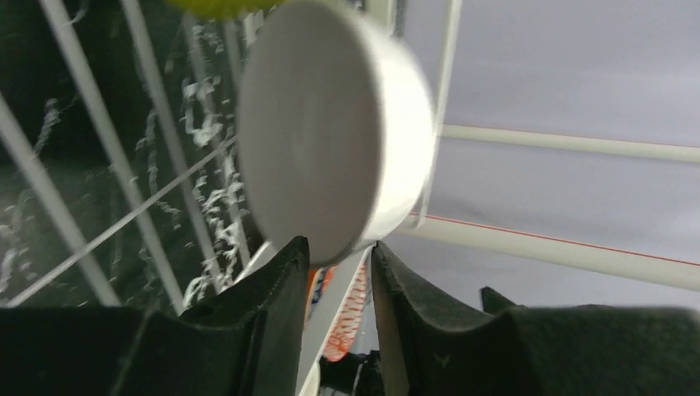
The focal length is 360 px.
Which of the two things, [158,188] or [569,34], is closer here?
[158,188]

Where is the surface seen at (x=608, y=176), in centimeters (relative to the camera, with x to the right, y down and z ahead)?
(48.1, -4.4, 63.9)

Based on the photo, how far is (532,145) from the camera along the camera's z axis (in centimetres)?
66.9

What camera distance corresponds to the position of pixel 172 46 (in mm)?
194

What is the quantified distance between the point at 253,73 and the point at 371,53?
55 mm

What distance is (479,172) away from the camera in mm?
715

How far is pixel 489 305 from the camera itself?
444 mm

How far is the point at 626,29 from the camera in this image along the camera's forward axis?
0.613 m

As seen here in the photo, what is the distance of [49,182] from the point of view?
14.8 cm

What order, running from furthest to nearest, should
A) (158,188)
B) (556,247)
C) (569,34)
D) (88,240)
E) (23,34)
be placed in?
(569,34)
(556,247)
(158,188)
(88,240)
(23,34)

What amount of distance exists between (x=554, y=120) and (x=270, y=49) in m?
0.683

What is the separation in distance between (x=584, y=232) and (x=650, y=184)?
131 mm

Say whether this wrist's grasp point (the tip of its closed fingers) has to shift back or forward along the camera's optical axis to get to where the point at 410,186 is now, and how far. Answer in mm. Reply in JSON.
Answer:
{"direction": "back", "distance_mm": 20}

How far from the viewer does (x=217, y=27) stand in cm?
22.2

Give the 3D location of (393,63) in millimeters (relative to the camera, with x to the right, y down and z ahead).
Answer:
(17, -46, 119)

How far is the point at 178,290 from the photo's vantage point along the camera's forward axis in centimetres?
23.3

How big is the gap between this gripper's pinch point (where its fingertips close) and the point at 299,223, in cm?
2.0

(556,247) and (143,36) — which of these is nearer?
(143,36)

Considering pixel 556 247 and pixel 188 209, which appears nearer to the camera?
pixel 188 209

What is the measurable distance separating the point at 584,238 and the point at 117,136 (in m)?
0.753

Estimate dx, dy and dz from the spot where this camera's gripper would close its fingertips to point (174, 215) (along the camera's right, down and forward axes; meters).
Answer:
(-0.101, -0.009, 0.069)

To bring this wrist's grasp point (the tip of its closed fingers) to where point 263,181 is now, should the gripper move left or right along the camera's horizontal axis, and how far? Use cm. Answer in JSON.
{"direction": "left", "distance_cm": 3.3}

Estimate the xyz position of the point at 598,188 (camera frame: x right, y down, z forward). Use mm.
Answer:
(468, -23, 647)

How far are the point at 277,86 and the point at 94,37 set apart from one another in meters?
0.087

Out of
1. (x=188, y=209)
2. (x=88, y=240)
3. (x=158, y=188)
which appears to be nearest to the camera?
(x=88, y=240)

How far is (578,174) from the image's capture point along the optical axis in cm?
65.5

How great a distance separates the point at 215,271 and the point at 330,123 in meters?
0.175
